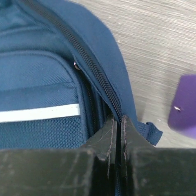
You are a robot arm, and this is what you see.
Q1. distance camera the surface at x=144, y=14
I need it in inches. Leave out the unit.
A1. 13.0

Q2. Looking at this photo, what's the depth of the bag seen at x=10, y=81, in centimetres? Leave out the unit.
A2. 20.8

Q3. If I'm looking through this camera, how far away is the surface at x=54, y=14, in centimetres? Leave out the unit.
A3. 15.5

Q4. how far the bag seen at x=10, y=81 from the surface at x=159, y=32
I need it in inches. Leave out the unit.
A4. 10.5

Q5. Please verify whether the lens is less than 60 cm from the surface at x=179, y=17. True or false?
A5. True.

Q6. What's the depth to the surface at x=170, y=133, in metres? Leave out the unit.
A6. 0.316

